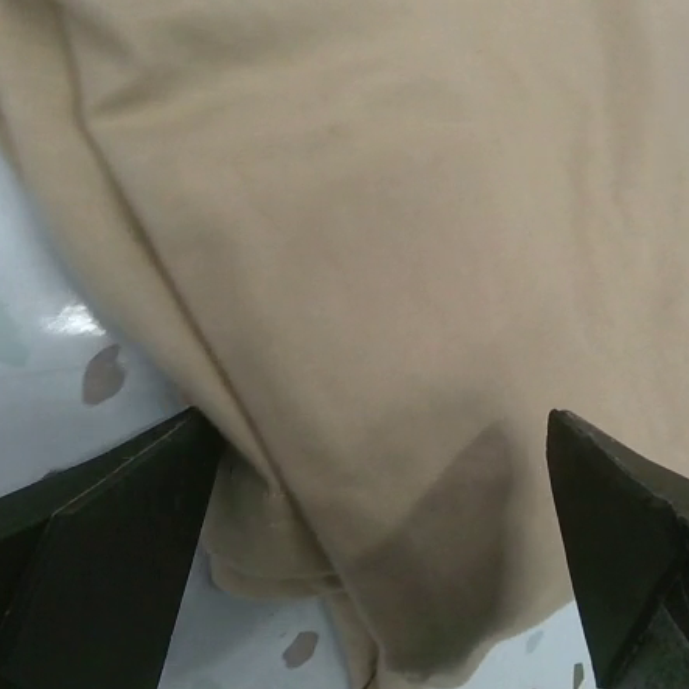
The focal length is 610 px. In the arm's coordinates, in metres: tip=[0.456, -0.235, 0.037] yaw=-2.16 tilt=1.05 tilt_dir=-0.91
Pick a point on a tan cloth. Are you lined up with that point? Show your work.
Tan cloth: pixel (423, 196)
Going straight down, the gripper lands at: (378, 422)
Offset right in the image ≈ 0.014 m
Offset up in the image ≈ 0.061 m
Image right, in the arm's axes = (cos(yaw), sin(yaw)) = (cos(-2.16), sin(-2.16)) = (-0.556, -0.831)
Image up, in the arm's axes = (-sin(yaw), cos(yaw)) = (0.831, -0.556)
Move = offset right * image right + offset up * image up = 0.014 * (-0.556, -0.831) + 0.061 * (0.831, -0.556) = (0.043, -0.046) m
Target = tip + move = (0.456, -0.235) + (0.043, -0.046) = (0.499, -0.281) m
Distance to move = sqrt(0.043^2 + (-0.046)^2) = 0.063 m
Lined up (within 0.02 m)? 0.063 >= 0.02, so no
